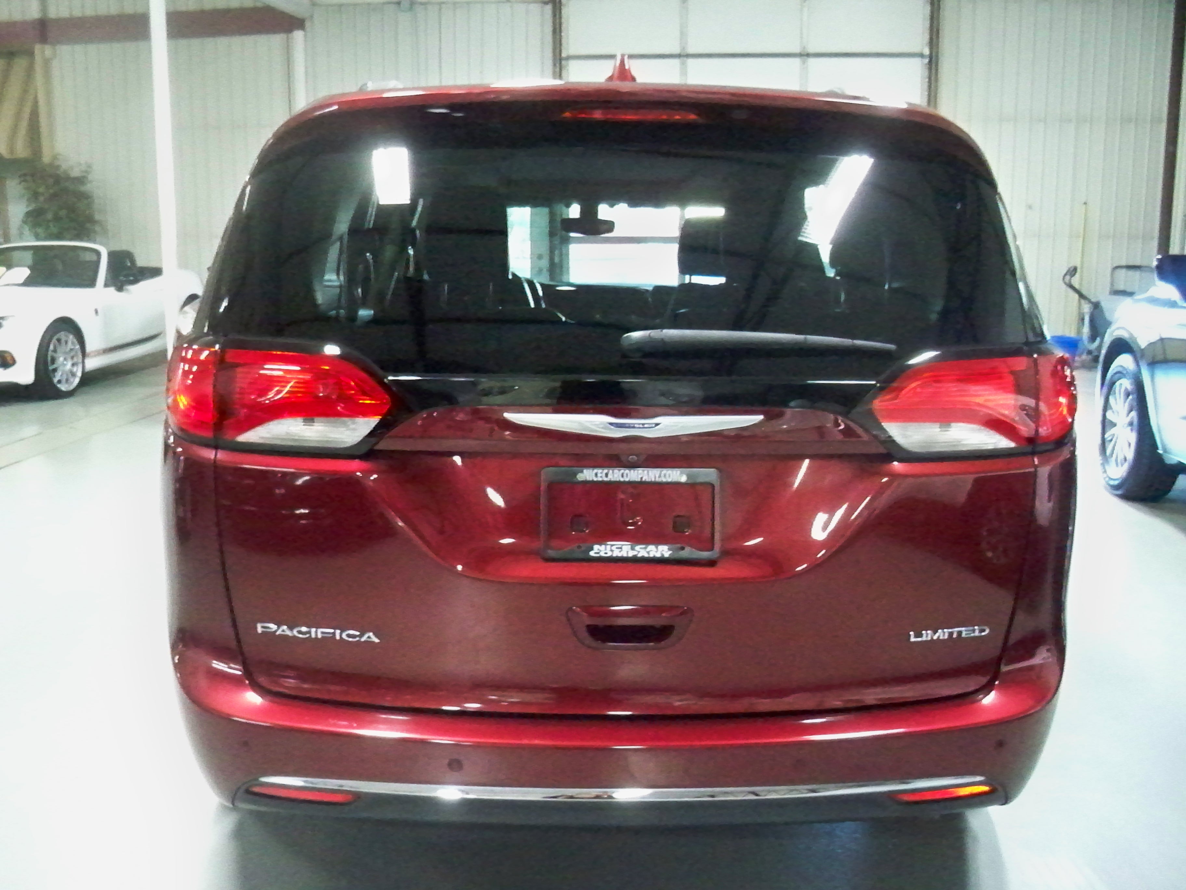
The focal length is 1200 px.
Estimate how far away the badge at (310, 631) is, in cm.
211.1
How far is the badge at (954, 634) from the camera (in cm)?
214.6
